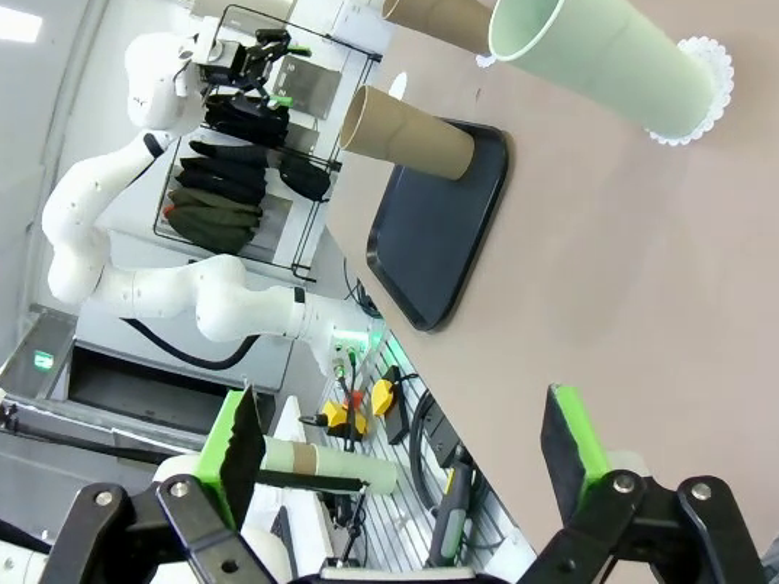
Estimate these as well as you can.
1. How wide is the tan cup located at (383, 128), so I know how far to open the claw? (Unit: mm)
Approx. 69 millimeters.
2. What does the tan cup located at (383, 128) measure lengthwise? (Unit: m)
Approx. 0.169 meters.
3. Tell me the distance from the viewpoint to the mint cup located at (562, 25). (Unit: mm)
Approx. 273 millimeters.
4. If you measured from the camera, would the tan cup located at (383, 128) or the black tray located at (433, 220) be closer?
The tan cup.
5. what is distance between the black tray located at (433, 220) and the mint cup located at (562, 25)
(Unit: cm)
Approx. 45.3 centimeters.
